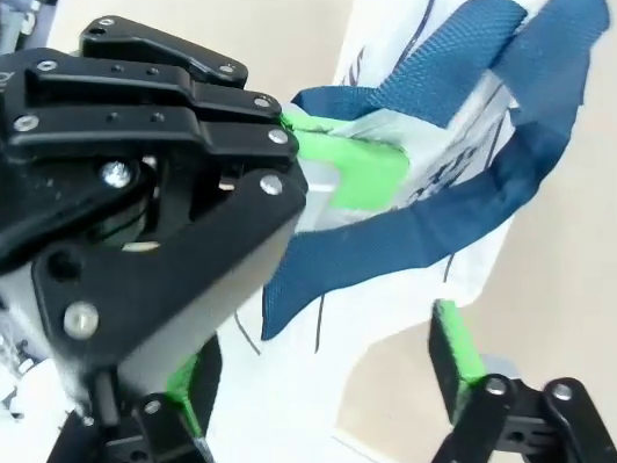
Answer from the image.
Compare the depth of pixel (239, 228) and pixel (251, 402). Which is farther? Probably pixel (251, 402).
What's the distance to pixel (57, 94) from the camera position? That's 3.5 inches.
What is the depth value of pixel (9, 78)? The depth is 3.2 inches.
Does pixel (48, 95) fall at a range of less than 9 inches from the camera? Yes
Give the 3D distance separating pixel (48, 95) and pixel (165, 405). Approximately 3.2 inches.
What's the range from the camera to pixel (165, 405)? 3.5 inches, roughly.
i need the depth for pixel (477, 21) I'd estimate 3.8 inches.
